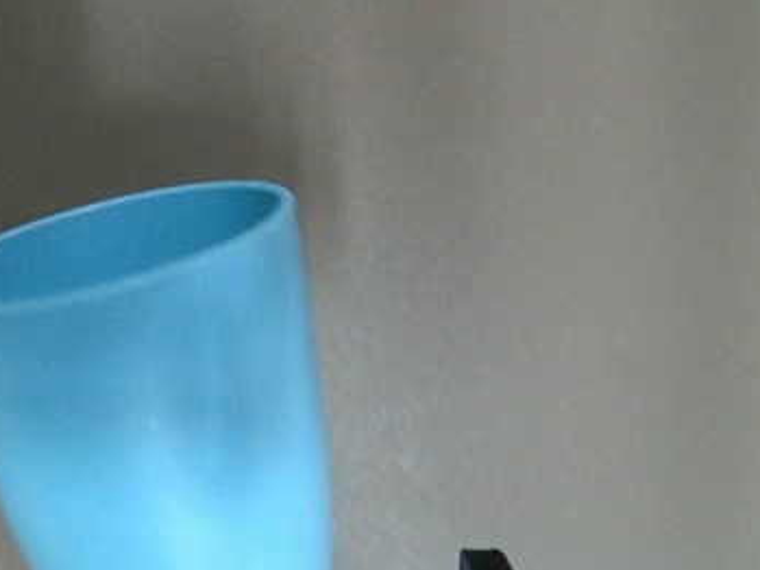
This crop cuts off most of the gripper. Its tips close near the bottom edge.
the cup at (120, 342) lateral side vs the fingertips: Left
